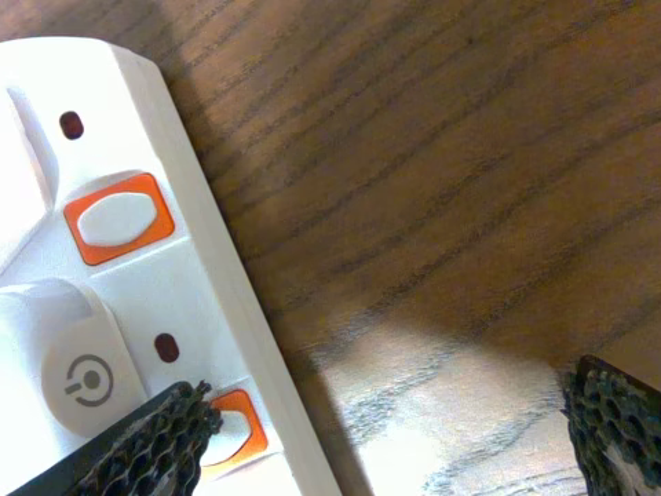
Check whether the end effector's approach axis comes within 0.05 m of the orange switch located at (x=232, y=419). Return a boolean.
True
